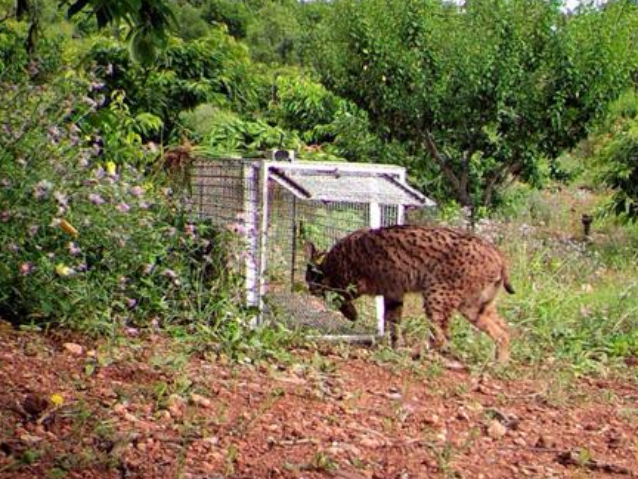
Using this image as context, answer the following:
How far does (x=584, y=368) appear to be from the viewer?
733 centimetres

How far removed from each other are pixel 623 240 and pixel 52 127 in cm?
1048

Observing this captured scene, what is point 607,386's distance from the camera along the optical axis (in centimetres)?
696

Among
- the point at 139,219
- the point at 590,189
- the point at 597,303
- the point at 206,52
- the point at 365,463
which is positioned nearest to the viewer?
the point at 365,463

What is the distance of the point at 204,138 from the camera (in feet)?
36.9

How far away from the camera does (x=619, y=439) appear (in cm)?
554

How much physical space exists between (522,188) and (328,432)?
13729mm

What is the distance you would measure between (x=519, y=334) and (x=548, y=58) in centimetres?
587

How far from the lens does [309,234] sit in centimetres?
850

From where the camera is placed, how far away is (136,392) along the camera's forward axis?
201 inches

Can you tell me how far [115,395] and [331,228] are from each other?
12.9 ft

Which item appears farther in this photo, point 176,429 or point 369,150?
point 369,150

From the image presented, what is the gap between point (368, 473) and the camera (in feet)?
14.7

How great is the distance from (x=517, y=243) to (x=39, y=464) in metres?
8.28

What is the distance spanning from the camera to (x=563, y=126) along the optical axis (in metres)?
13.5

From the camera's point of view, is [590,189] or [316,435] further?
[590,189]

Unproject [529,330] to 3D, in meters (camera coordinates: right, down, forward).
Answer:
(1.58, 0.68, 8.40)

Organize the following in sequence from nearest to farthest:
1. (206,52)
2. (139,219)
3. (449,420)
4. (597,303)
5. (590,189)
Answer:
1. (449,420)
2. (139,219)
3. (597,303)
4. (206,52)
5. (590,189)

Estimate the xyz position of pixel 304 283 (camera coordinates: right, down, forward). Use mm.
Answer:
(-100, 312, 8004)

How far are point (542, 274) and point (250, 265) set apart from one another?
4300 millimetres

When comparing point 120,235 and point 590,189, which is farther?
point 590,189

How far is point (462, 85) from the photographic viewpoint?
1335 centimetres

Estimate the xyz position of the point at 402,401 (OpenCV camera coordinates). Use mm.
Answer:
(436, 845, 5842)
